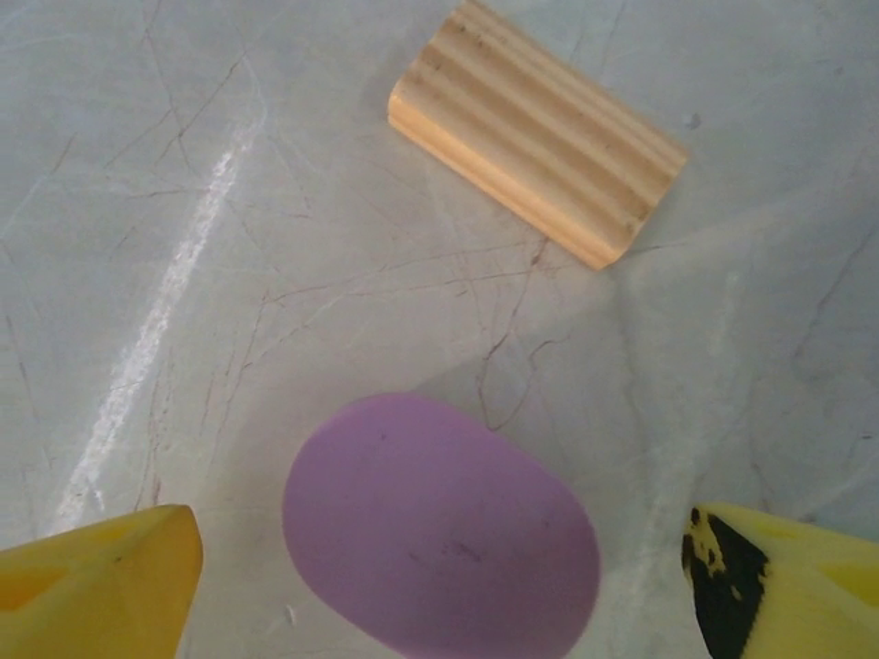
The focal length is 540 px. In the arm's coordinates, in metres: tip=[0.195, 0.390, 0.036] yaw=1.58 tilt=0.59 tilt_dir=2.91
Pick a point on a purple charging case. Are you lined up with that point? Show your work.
Purple charging case: at (440, 527)
Where the gripper would land: (438, 529)
Gap right in the image ≈ 0.000 m
Gap up in the image ≈ 0.000 m
Image right, in the arm's axes = (cos(yaw), sin(yaw)) = (cos(1.58), sin(1.58)) = (-0.009, 1.000)
Image up, in the arm's axes = (-sin(yaw), cos(yaw)) = (-1.000, -0.009)
Move = gap right × image right + gap up × image up = 0.000 × (-0.009, 1.000) + 0.000 × (-1.000, -0.009) = (0.000, 0.000) m
Target = tip + move = (0.195, 0.390) + (0.000, 0.000) = (0.195, 0.390) m
Distance to move = √(0.000² + 0.000²) = 0.000 m
Lined up (within 0.02 m)? 0.000 < 0.02, so yes
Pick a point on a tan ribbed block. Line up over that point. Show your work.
Tan ribbed block: at (539, 131)
Where the gripper would land: (438, 529)
Gap right in the image ≈ 0.023 m
Gap up in the image ≈ 0.079 m
Image right, in the arm's axes = (cos(yaw), sin(yaw)) = (cos(1.58), sin(1.58)) = (-0.009, 1.000)
Image up, in the arm's axes = (-sin(yaw), cos(yaw)) = (-1.000, -0.009)
Move = gap right × image right + gap up × image up = 0.023 × (-0.009, 1.000) + 0.079 × (-1.000, -0.009) = (-0.079, 0.022) m
Target = tip + move = (0.195, 0.390) + (-0.079, 0.022) = (0.116, 0.412) m
Distance to move = √((-0.079)² + 0.022²) = 0.082 m
Lined up to begin with (within 0.02 m)? 0.082 ≥ 0.02, so no
